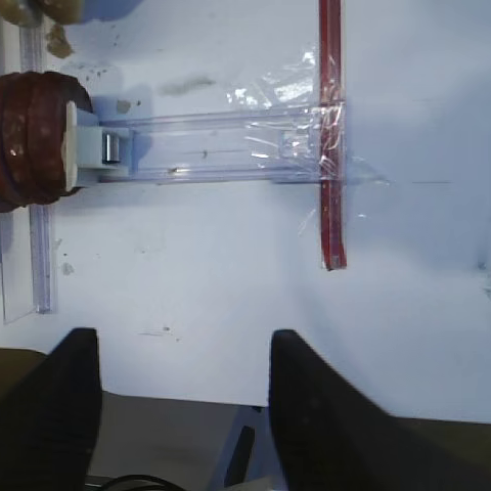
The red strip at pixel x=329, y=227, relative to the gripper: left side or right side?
Right.

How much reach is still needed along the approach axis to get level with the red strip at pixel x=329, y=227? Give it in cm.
14.0 centimetres.

